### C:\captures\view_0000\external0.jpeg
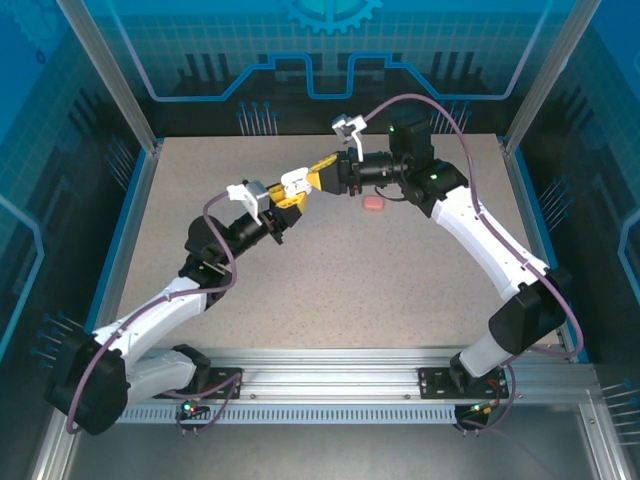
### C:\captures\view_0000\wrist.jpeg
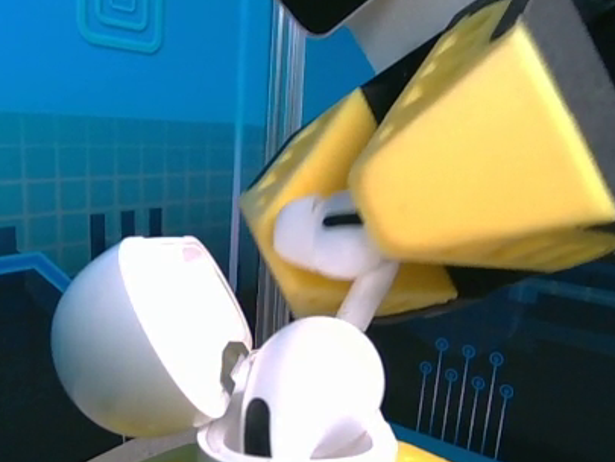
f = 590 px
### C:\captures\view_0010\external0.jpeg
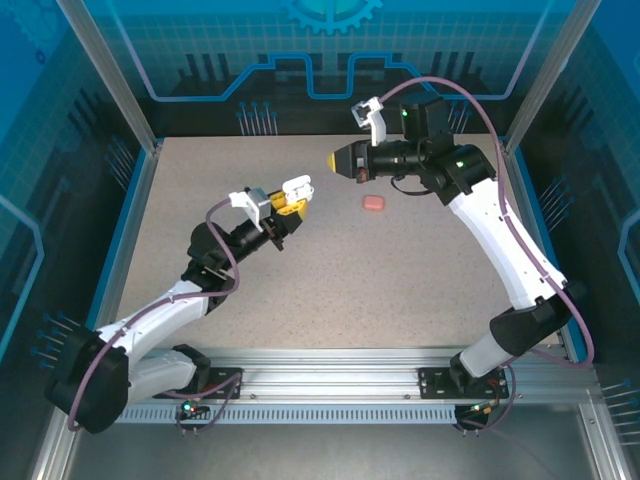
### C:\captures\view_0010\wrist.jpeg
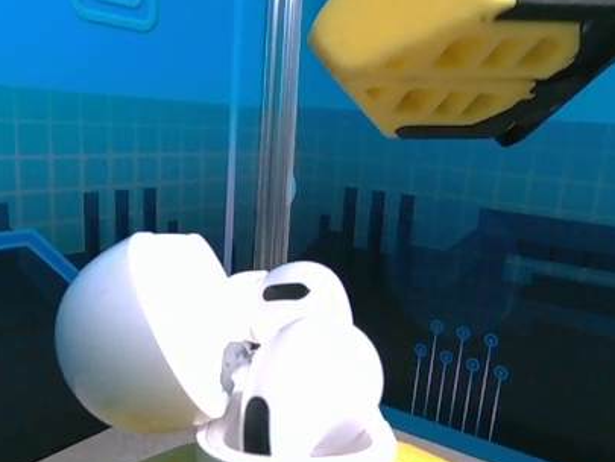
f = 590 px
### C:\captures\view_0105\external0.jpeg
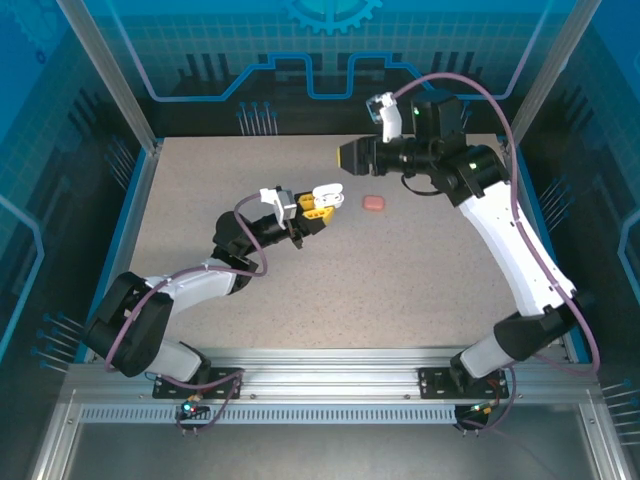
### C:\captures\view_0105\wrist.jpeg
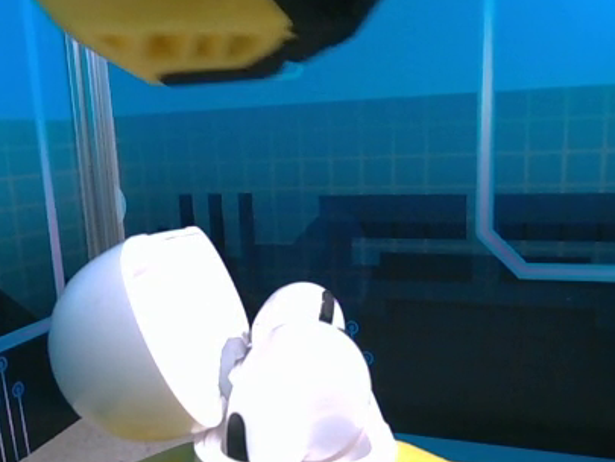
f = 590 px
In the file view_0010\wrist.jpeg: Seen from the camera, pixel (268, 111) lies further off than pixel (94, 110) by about 0.231 m.
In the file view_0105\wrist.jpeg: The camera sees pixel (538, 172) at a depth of 0.648 m.
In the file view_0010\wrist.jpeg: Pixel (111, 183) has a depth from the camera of 0.675 m.
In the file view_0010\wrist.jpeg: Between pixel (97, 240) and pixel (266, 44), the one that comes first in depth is pixel (97, 240).
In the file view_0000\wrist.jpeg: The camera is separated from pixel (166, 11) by 0.703 m.
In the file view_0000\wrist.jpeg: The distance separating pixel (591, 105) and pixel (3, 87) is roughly 0.573 m.
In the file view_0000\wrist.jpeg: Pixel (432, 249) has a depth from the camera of 0.091 m.
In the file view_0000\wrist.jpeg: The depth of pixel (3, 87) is 0.552 m.
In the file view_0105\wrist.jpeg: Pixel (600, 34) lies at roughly 0.608 m from the camera.
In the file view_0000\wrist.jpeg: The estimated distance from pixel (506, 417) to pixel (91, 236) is 0.559 m.
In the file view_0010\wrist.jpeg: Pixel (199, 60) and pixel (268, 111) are 0.144 m apart.
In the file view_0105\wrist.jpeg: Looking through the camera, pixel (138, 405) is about 0.060 m away.
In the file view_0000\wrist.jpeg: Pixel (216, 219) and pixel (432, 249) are 0.745 m apart.
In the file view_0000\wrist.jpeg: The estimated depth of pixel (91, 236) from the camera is 0.654 m.
